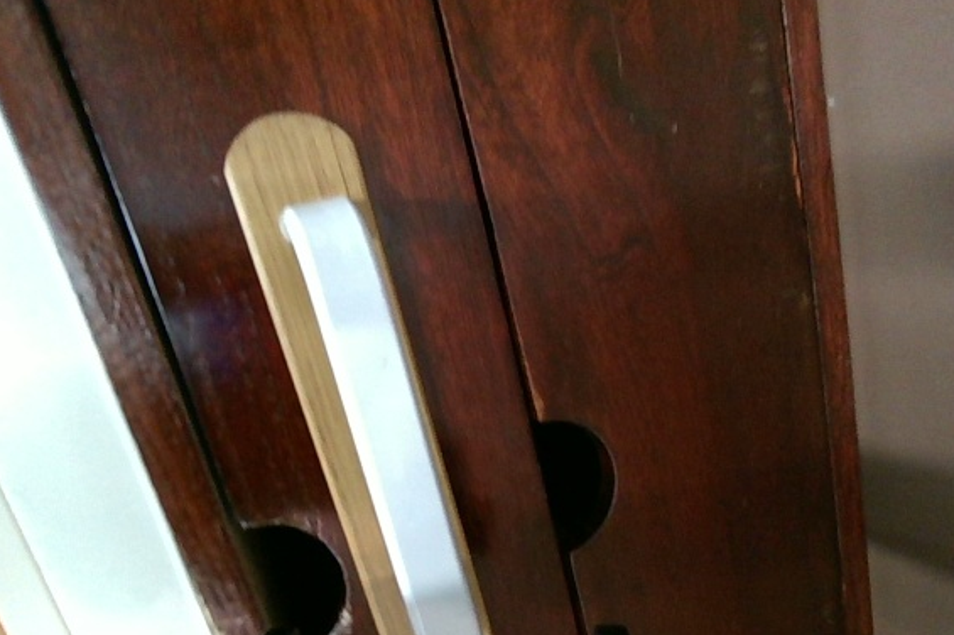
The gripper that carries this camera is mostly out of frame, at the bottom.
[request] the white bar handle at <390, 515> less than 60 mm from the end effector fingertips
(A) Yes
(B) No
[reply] (A) Yes
